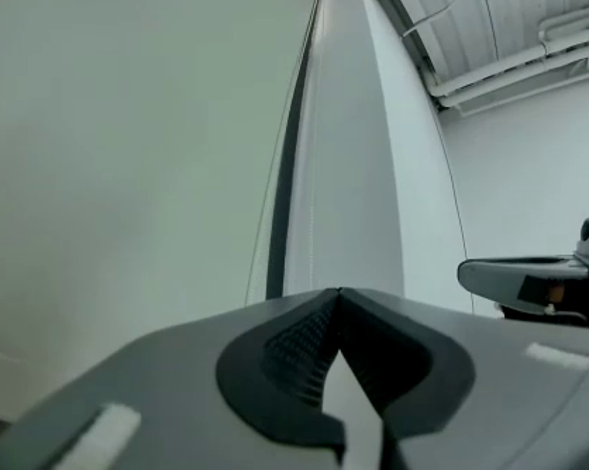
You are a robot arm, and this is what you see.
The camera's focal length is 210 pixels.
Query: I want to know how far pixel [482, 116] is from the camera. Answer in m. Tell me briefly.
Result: Looking through the camera, pixel [482, 116] is about 1.177 m away.
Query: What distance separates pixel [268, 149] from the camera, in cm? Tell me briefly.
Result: Pixel [268, 149] lies at roughly 41.1 cm from the camera.
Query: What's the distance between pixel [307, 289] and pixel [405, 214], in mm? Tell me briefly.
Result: A straight line from pixel [307, 289] to pixel [405, 214] would be 196 mm long.
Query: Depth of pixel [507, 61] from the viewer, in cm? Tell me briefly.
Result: Looking through the camera, pixel [507, 61] is about 69.1 cm away.
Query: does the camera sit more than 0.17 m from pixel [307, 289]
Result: yes
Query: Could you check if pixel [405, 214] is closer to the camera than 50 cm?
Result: yes
